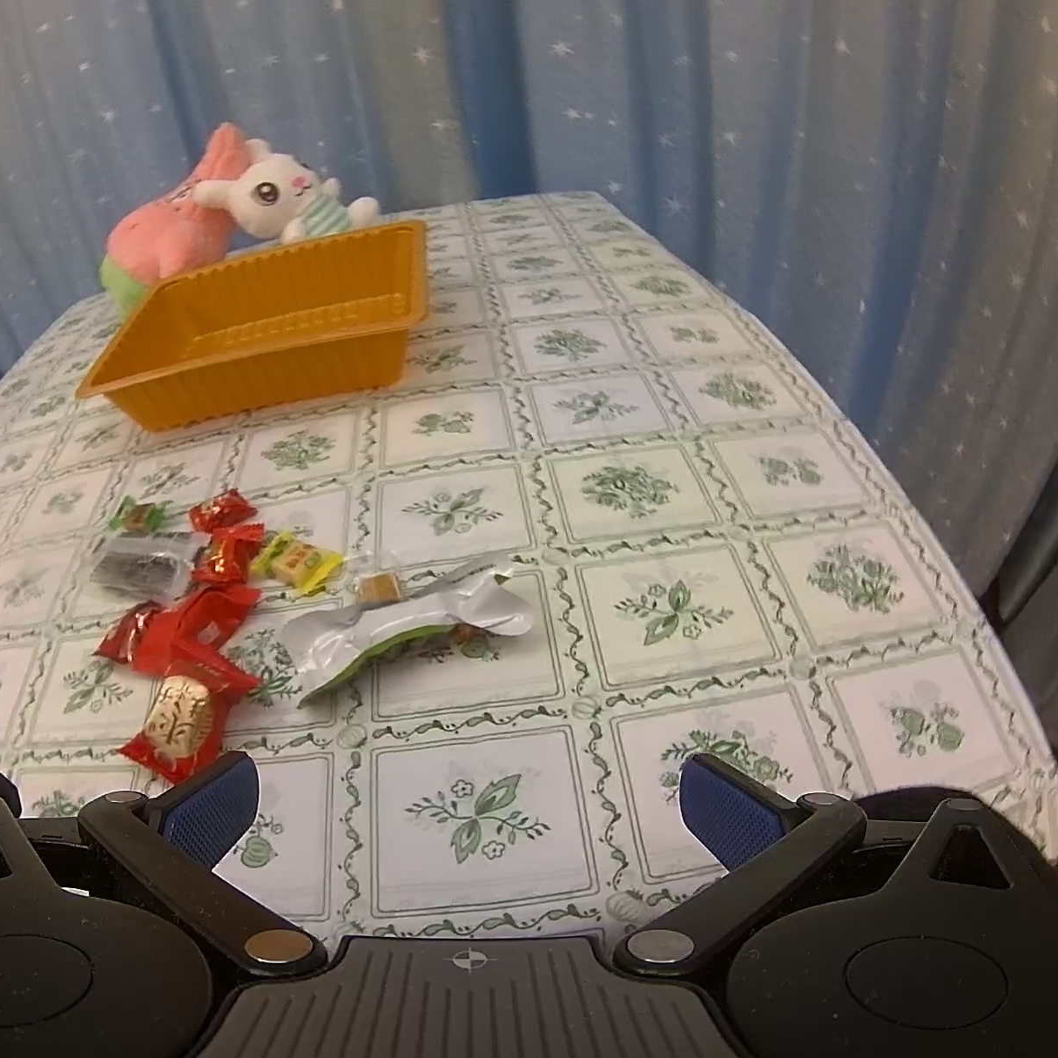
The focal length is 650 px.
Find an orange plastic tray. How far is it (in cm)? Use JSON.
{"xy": [201, 363], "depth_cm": 40.1}
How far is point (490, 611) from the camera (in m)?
0.285
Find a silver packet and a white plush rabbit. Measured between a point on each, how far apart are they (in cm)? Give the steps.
Silver packet: at (327, 643), depth ≈ 30.5 cm
White plush rabbit: at (284, 198), depth ≈ 57.8 cm
Difference across the image ≈ 46.9 cm
Depth difference = 57.8 - 30.5 = 27.3 cm
Straight-line distance = √(difference across the image² + depth difference²) = √(46.9² + 27.3²) = 54.3 cm
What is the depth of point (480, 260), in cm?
60.3
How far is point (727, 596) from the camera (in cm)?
30.0
